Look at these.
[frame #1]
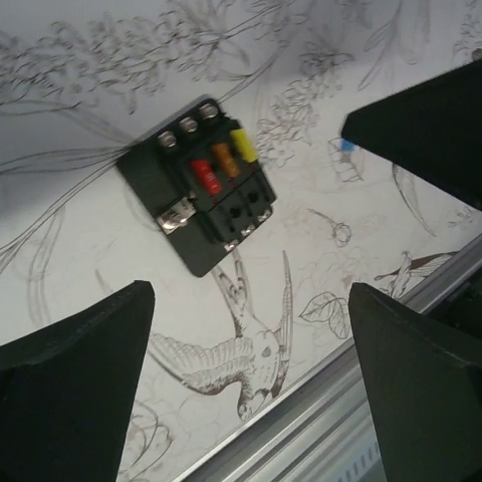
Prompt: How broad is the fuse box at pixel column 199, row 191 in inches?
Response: 2.7 inches

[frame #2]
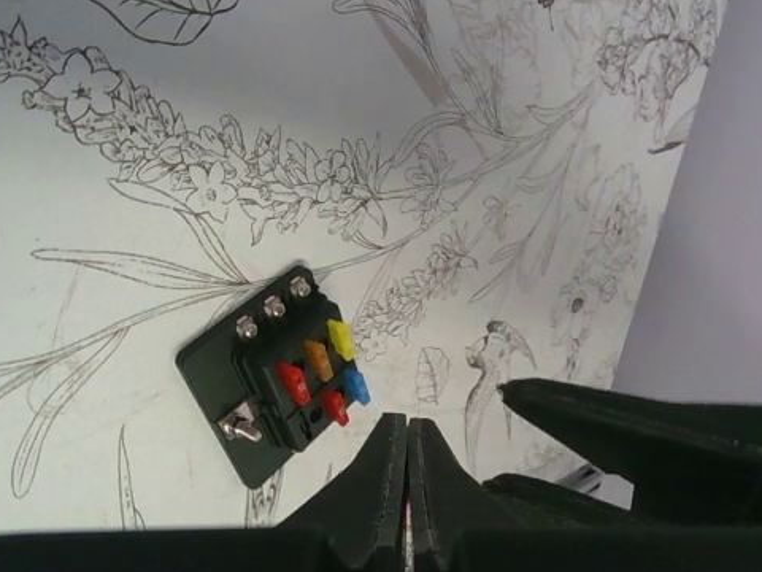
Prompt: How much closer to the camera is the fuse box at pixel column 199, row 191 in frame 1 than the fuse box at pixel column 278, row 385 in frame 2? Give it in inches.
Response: 1.8 inches

